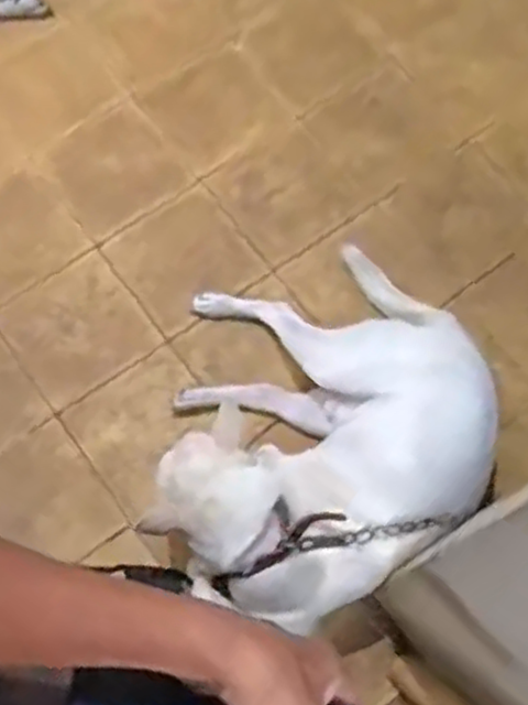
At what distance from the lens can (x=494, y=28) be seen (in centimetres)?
144.2

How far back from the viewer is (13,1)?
4.675 feet

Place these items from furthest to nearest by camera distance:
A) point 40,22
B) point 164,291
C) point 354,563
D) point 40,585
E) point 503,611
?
point 40,22, point 164,291, point 354,563, point 503,611, point 40,585

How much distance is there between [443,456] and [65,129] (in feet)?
2.752

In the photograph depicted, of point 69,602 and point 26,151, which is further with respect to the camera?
point 26,151

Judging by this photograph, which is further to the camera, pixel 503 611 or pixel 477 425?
pixel 477 425

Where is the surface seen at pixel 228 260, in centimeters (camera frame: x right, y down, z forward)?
(-5.7, -13.8, 127.0)

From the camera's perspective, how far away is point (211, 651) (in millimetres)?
423

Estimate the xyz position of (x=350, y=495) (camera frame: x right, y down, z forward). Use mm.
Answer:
(109, 184, 994)

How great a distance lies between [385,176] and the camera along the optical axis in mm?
1350

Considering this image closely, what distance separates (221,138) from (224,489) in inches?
26.19

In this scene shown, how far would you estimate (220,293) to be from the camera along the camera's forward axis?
1.242m

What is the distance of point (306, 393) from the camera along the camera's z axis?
1.167 metres

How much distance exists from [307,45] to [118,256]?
0.517 metres

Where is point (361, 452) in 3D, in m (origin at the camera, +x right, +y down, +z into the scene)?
(0.126, 0.133, 1.027)

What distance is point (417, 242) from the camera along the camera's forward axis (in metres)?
1.319

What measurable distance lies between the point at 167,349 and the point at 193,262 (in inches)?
5.65

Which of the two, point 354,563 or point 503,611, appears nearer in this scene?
point 503,611

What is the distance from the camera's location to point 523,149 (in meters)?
1.351

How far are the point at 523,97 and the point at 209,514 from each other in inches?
35.51

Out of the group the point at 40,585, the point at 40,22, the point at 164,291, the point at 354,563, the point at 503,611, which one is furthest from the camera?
the point at 40,22

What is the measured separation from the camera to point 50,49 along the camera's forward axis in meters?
1.421

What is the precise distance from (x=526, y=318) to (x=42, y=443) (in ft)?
2.495
